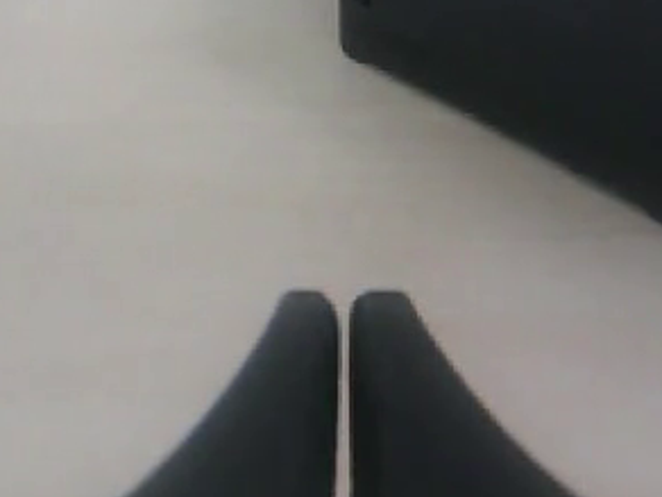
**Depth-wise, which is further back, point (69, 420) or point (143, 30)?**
Point (143, 30)

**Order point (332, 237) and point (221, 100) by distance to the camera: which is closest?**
Point (332, 237)

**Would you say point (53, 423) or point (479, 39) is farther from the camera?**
Point (479, 39)

